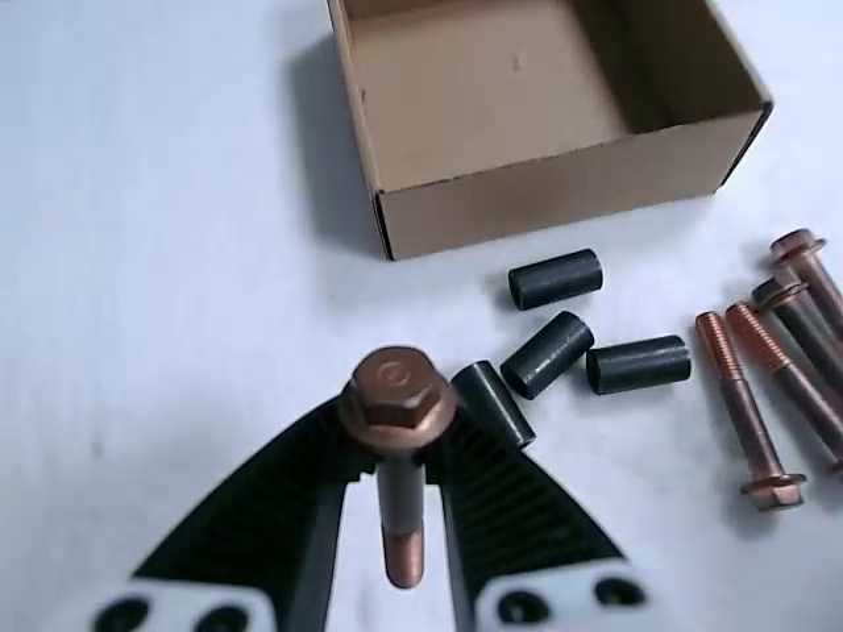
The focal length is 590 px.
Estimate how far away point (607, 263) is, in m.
0.256
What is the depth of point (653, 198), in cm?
25.9
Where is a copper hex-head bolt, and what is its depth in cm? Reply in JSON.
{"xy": [398, 393], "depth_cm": 10.5}
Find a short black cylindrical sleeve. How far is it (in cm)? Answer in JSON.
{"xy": [493, 403], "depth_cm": 21.6}
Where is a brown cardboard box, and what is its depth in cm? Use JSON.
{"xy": [555, 178], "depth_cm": 23.1}
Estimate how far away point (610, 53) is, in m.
0.302
